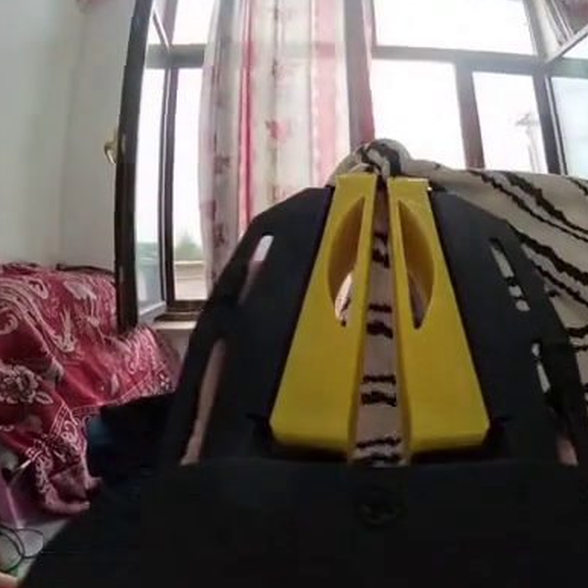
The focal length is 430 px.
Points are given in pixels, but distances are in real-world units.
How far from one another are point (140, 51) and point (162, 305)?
4.275 ft

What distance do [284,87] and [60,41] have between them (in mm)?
1272

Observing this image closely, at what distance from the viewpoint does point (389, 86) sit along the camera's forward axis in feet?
7.667

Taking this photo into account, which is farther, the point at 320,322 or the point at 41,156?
the point at 41,156

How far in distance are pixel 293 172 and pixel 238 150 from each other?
31.7cm

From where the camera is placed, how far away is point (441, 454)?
68 mm

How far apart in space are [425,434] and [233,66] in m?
2.431

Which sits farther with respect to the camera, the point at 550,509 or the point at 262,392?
the point at 262,392

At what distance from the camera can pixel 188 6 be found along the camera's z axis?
221.5cm

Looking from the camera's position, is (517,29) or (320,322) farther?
(517,29)

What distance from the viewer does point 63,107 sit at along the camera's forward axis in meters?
2.030

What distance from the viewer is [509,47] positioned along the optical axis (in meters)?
2.362

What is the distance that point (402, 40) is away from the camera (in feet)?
7.613

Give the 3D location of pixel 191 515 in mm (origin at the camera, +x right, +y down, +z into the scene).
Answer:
(-15, 31, 58)

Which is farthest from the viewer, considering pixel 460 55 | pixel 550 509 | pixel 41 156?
pixel 460 55

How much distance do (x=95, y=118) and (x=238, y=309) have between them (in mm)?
2420

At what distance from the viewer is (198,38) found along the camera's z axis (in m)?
2.250

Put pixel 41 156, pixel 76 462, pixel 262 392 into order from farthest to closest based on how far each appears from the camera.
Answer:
pixel 41 156
pixel 76 462
pixel 262 392

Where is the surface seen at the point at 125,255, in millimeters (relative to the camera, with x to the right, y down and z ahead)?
(-763, -143, 1904)

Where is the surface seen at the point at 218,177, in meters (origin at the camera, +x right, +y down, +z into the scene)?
(-0.407, -0.587, 2.191)

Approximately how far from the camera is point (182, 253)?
246.2cm

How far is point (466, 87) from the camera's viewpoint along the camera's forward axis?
2386 millimetres

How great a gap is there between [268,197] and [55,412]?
1418 mm
